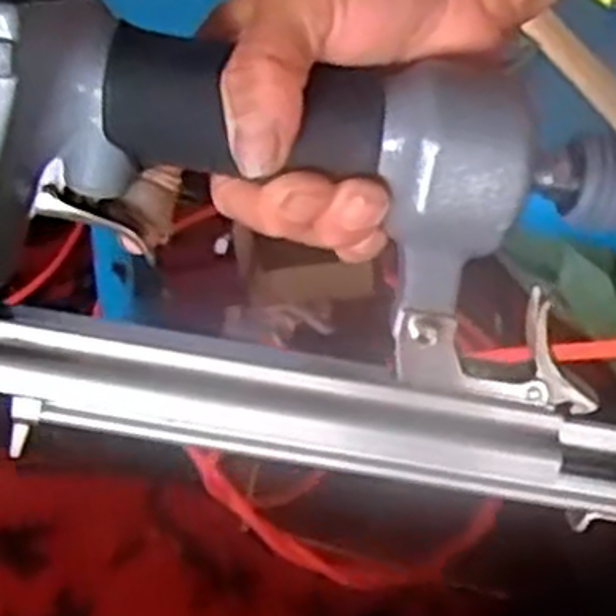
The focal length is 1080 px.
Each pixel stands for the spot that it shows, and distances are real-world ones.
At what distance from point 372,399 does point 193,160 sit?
97 millimetres

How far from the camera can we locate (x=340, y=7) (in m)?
0.286

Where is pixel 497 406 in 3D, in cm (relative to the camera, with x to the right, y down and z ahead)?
(5.9, 3.0, 35.6)

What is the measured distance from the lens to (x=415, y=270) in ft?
1.080

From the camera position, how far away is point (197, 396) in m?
0.343

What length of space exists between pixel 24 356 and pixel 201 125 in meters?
0.093

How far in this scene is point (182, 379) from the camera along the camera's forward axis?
0.341m

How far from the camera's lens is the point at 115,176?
1.021 feet

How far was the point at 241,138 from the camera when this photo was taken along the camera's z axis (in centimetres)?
28.6

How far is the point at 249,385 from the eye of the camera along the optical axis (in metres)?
0.344

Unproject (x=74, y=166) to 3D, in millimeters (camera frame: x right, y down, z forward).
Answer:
(-68, -41, 310)

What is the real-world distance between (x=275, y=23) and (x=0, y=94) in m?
0.076

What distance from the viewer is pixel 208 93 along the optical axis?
30.1cm

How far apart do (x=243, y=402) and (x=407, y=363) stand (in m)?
0.054

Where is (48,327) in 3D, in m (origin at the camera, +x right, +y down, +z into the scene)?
(-0.081, 0.006, 0.338)

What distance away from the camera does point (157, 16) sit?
31.06 inches
